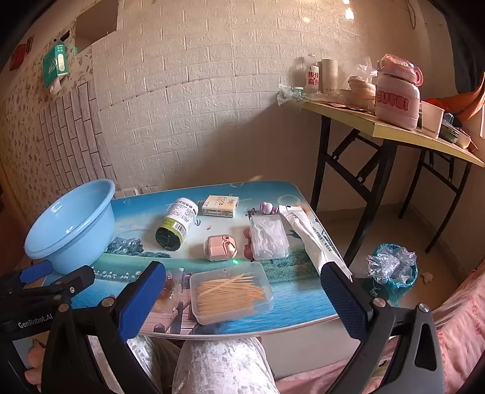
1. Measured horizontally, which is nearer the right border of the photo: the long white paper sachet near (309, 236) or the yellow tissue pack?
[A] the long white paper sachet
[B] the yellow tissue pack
[A] the long white paper sachet
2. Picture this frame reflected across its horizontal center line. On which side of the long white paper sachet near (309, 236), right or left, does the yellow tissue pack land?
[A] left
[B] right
[A] left
